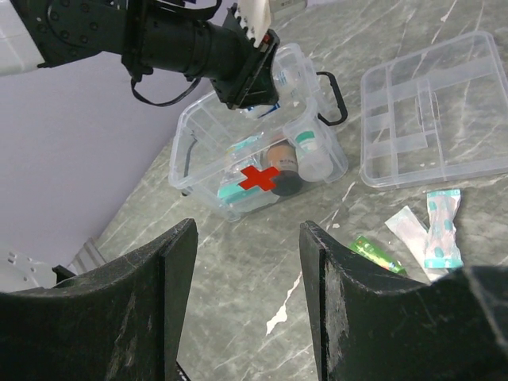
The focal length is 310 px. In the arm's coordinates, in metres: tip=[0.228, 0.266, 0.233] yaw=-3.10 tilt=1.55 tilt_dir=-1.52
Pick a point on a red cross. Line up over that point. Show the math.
Red cross: at (262, 178)
Going straight down, the gripper lands at: (386, 326)
Error right in the image: about -0.099 m
Error up in the image: about 0.184 m
Image right, in the arm's axes = (cos(yaw), sin(yaw)) = (cos(-3.10), sin(-3.10)) = (-0.999, -0.042)
Image up, in the arm's axes = (-sin(yaw), cos(yaw)) = (0.042, -0.999)
Move = error right * image right + error up * image up = -0.099 * (-0.999, -0.042) + 0.184 * (0.042, -0.999) = (0.107, -0.180) m
New position = tip + move = (0.228, 0.266) + (0.107, -0.180) = (0.335, 0.086) m
Distance to move = sqrt(0.107^2 + (-0.180)^2) = 0.209 m
Lined up before moving (within 0.02 m)? 0.209 >= 0.02, so no
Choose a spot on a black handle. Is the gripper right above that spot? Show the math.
Black handle: at (341, 105)
Going straight down, the gripper lands at: (386, 326)
Error right in the image: about 0.014 m, ignoring height (the point only appears left of the landing spot because of the viewpoint)
Error up in the image: about 0.299 m
Image right, in the arm's axes = (cos(yaw), sin(yaw)) = (cos(-3.10), sin(-3.10)) = (-0.999, -0.042)
Image up, in the arm's axes = (-sin(yaw), cos(yaw)) = (0.042, -0.999)
Move = error right * image right + error up * image up = 0.014 * (-0.999, -0.042) + 0.299 * (0.042, -0.999) = (-0.001, -0.299) m
New position = tip + move = (0.228, 0.266) + (-0.001, -0.299) = (0.227, -0.033) m
Distance to move = sqrt((-0.001)^2 + (-0.299)^2) = 0.299 m
Lined up (within 0.02 m)? 0.299 >= 0.02, so no
